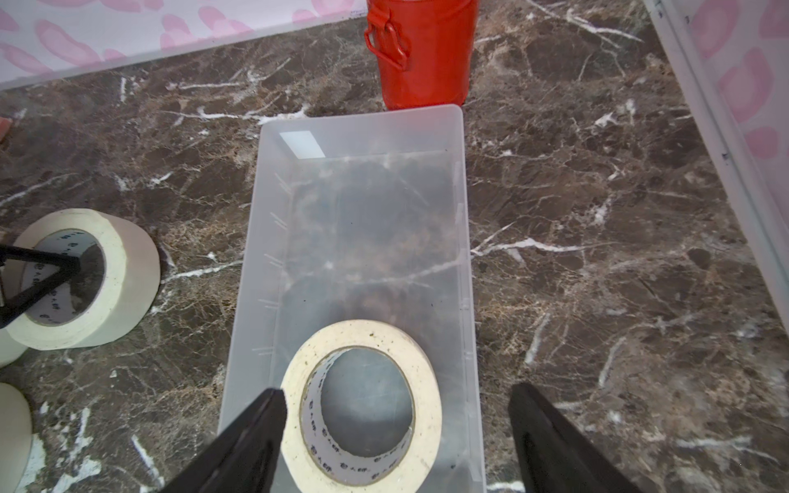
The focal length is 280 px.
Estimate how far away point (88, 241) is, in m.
0.282
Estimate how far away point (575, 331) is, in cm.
22.1
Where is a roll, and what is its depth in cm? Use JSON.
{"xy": [327, 469], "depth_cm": 18.2}
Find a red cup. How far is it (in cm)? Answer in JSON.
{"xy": [420, 33], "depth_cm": 20.2}
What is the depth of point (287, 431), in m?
0.190
